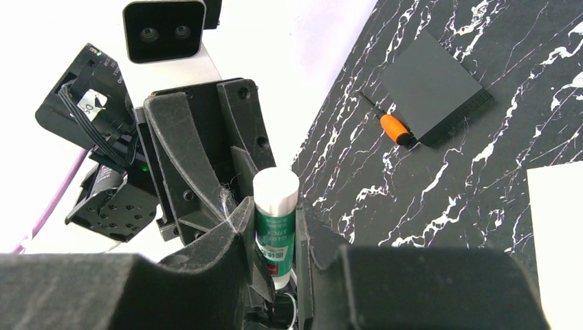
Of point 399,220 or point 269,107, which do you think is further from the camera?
point 269,107

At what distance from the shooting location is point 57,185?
594mm

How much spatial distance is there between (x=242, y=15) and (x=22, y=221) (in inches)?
23.94

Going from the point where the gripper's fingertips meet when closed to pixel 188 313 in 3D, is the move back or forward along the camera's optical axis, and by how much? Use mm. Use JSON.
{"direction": "back", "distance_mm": 90}

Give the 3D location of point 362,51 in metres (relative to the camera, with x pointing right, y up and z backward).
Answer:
(0.146, 0.240, -0.614)

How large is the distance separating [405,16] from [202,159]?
530 mm

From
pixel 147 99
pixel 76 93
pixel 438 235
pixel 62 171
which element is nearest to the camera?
pixel 147 99

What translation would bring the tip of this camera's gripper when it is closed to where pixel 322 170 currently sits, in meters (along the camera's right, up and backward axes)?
(0.070, 0.012, -0.458)

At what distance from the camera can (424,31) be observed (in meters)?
0.456

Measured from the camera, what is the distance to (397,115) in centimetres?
48.2

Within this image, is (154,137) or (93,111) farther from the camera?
(93,111)

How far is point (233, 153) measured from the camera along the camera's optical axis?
19.5 centimetres

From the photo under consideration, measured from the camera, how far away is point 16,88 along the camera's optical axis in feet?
1.659

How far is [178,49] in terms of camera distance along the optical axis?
0.582 feet

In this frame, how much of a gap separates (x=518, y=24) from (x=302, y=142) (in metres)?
0.439

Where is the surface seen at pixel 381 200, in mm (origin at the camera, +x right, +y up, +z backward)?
(139, -50, -464)

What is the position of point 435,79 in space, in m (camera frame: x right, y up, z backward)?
(0.200, 0.124, -0.414)

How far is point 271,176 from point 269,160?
0.050 m

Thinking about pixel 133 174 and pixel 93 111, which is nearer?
pixel 93 111

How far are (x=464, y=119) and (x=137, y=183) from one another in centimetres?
39.1

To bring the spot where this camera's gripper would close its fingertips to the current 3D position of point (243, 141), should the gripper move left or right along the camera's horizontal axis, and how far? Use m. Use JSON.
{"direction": "left", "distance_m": 0.021}

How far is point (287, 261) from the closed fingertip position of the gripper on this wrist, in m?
0.031

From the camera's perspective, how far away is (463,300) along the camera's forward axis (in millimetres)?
30

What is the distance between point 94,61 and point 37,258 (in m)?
0.221

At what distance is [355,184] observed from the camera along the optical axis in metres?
0.521

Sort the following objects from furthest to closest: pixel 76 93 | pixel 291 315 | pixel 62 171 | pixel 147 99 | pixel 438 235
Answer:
pixel 62 171, pixel 291 315, pixel 438 235, pixel 76 93, pixel 147 99

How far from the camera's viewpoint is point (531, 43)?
34.9 centimetres
